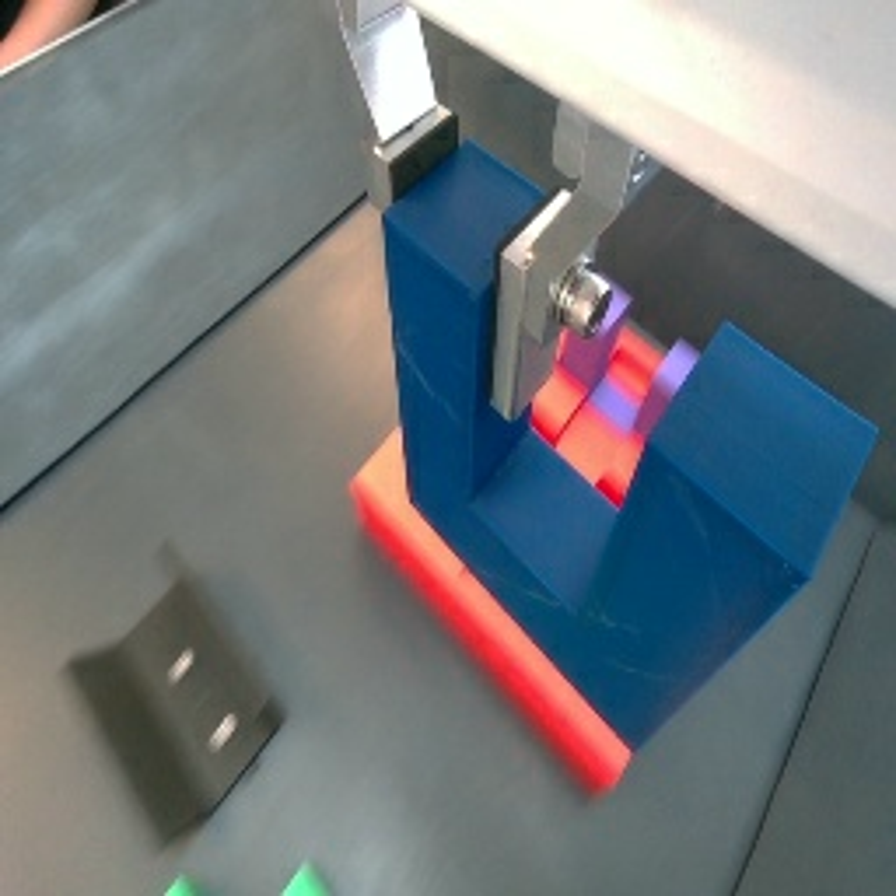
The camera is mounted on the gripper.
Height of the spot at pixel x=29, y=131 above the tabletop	12.4 centimeters
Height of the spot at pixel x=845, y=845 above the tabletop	4.0 centimeters
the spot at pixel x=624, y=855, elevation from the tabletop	0.0 centimeters
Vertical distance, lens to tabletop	40.3 centimeters
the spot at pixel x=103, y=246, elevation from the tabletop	6.7 centimeters
